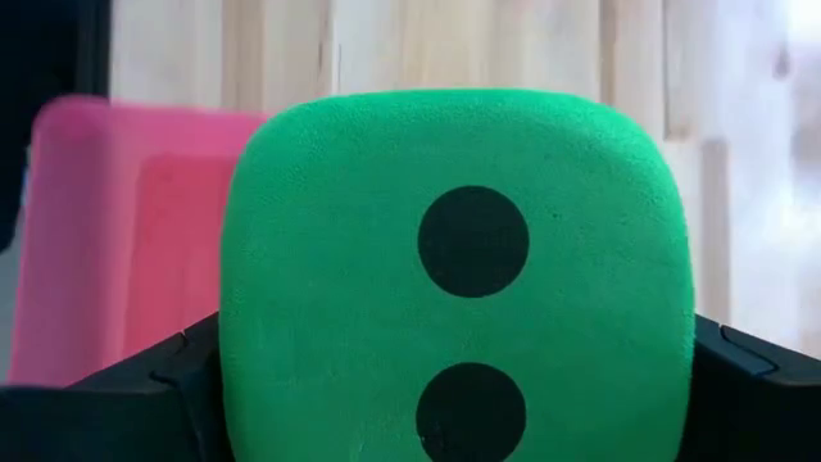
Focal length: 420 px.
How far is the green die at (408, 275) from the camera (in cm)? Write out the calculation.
Real size: about 7.1 cm
Edge pixels: (222, 275), (690, 275)
Size in pixels = 690 - 222 = 468 px
Depth = focal length * real size / size in pixels = 420 * 7.1 / 468 = 6.4 cm
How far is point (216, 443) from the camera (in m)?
0.067
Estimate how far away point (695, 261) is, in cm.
27.4
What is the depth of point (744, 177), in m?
0.277
